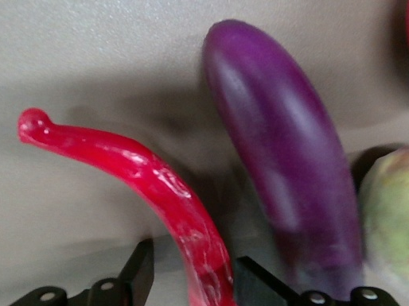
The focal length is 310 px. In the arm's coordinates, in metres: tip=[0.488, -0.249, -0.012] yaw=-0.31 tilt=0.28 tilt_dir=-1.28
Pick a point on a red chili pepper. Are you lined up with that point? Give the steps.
Red chili pepper: at (157, 196)
Going straight down, the gripper lands at: (196, 259)
Gap right in the picture ~ -0.016 m
Gap up in the picture ~ 0.053 m
Picture right, in the arm's axes = (cos(yaw), sin(yaw)) = (cos(-0.31), sin(-0.31)) = (0.952, -0.305)
Picture up, in the arm's axes = (-sin(yaw), cos(yaw)) = (0.305, 0.952)
Move = gap right * picture right + gap up * picture up = -0.016 * (0.952, -0.305) + 0.053 * (0.305, 0.952) = (0.001, 0.055) m
Target = tip + move = (0.488, -0.249) + (0.001, 0.055) = (0.489, -0.194) m
Length of the move = sqrt(0.001**2 + 0.055**2) = 0.055 m
Lined up (within 0.02 m)? 0.055 >= 0.02, so no
